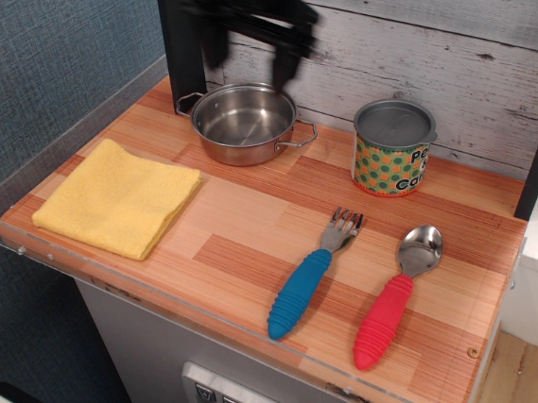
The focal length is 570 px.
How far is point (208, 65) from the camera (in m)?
0.424
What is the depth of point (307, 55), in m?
0.379
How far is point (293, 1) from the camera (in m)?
0.371
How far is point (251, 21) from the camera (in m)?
0.388
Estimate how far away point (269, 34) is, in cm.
38.3
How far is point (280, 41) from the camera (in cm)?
37.1
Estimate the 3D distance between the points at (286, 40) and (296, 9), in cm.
1.9
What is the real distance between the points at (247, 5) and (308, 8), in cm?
3.9
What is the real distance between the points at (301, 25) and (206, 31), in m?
0.069
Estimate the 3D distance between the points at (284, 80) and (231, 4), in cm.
6.1
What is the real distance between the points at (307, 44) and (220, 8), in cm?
7.1
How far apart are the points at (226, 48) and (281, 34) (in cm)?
6.8
